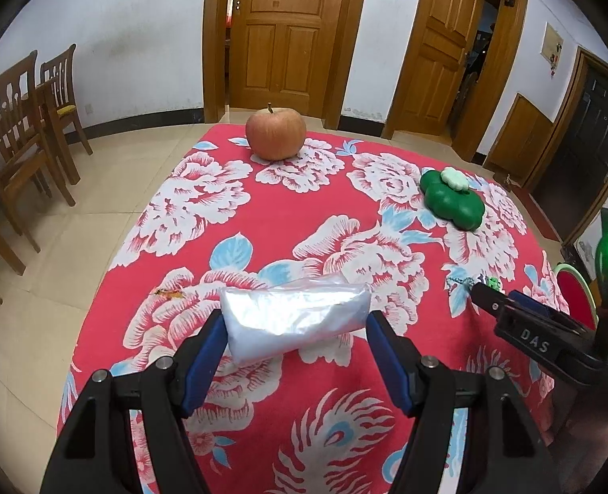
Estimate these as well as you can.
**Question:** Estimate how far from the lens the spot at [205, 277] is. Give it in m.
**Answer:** Around 0.17 metres

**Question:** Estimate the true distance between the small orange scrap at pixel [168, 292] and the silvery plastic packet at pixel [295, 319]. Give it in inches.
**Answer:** Around 4 inches

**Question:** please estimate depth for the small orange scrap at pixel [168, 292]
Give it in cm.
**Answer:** Around 15 centimetres

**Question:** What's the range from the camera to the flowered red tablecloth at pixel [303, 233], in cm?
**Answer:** Around 21 centimetres

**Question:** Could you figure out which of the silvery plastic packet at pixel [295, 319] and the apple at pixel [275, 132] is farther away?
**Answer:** The apple

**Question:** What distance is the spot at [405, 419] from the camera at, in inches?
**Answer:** Around 5 inches

